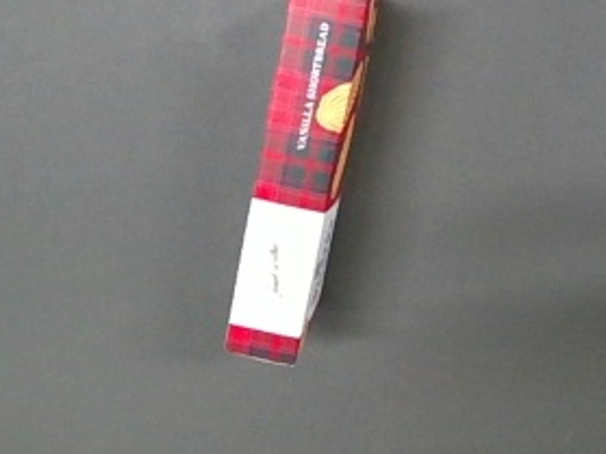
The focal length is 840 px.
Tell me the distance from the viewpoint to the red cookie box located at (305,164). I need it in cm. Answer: ~45.2 centimetres.
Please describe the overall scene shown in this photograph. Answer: A narrow box with a red and dark tartan pattern lies at a slant on a plain grey surface, with its upper end cut off by the top edge of the photograph. It bears the words "Vanilla Shortbread" beside a picture of a biscuit, and it has a white panel near its lower end. No other objects are visible.
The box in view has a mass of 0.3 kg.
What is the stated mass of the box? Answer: 0.3 kg
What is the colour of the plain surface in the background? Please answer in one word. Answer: Grey
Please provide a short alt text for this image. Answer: A red tartan box of vanilla shortbread lies on a plain grey surface.
